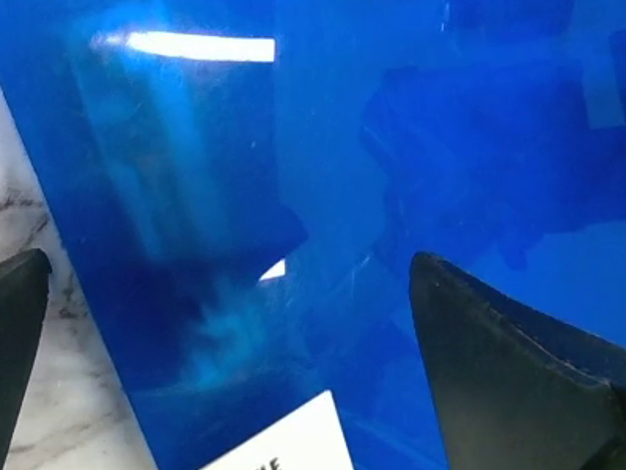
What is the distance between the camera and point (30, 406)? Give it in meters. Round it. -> 0.16 meters
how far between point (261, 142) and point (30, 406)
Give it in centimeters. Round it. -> 9 centimeters
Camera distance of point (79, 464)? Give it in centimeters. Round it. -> 17 centimeters
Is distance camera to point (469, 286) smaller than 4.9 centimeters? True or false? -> False
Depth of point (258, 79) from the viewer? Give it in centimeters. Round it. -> 16 centimeters
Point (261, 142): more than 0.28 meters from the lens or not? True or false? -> False
